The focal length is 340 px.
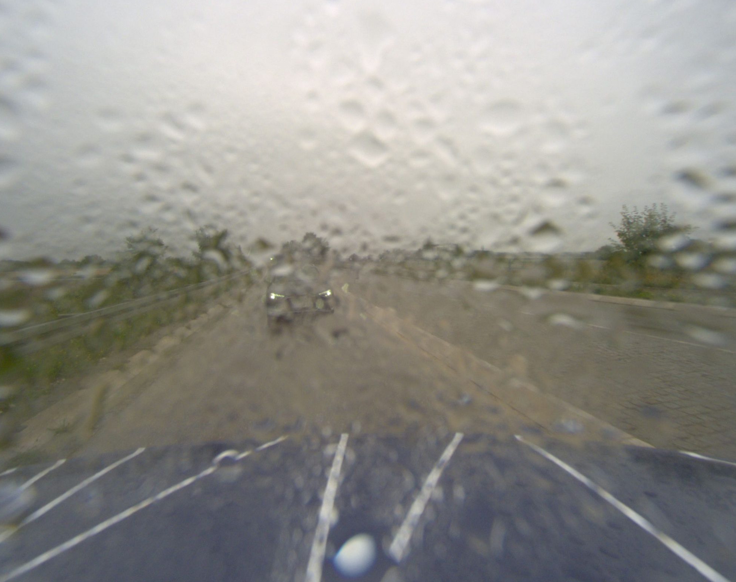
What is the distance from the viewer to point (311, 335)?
761 centimetres

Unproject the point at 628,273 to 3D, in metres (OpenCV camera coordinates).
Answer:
(11.41, -0.82, 15.85)

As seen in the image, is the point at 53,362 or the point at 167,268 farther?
the point at 167,268

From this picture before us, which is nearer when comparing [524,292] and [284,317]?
[284,317]

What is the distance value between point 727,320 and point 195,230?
35.8 m

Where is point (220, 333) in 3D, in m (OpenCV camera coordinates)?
(-3.52, 0.99, 7.89)

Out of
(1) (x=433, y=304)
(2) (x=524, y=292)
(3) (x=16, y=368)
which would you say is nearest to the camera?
(3) (x=16, y=368)

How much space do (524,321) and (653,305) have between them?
5.28 metres

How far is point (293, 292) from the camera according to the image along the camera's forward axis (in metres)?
8.24

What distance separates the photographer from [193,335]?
304 inches

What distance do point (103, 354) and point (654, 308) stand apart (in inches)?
527

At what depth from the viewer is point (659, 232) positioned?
1695cm

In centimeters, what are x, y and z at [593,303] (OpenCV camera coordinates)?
(743, 39, 1193)

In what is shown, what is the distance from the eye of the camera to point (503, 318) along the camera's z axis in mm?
8062

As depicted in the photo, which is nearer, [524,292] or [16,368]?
[16,368]

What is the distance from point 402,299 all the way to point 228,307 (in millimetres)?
6272

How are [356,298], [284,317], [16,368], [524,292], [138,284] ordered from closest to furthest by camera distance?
1. [16,368]
2. [284,317]
3. [356,298]
4. [524,292]
5. [138,284]

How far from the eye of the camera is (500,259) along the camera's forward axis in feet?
73.8

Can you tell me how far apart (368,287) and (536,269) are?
1019 cm

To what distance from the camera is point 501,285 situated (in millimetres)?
16833

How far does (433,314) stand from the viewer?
28.8ft

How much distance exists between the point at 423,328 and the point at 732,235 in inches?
712

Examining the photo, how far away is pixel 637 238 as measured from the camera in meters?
16.7
